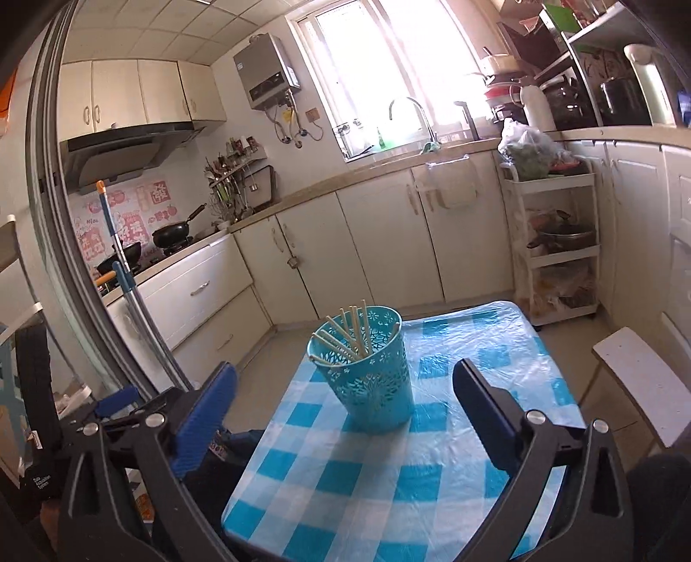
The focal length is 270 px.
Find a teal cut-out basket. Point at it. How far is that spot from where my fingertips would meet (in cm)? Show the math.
Where the fingertips would meet: at (347, 363), depth: about 12.9 cm
Teal cut-out basket: at (372, 387), depth: about 30.4 cm
Ahead = object depth - fingertip depth = 30.4 - 12.9 = 17.5 cm
Right of the fingertips: about 3.2 cm
Down from the fingertips: about 8.1 cm
Distance = sqrt(ahead^2 + right^2 + down^2) = sqrt(17.5^2 + 3.2^2 + 8.1^2) = 19.5 cm
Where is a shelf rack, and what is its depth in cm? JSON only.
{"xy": [514, 192], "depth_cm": 75.5}
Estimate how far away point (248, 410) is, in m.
1.111
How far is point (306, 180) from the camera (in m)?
1.711
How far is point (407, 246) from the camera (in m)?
1.190
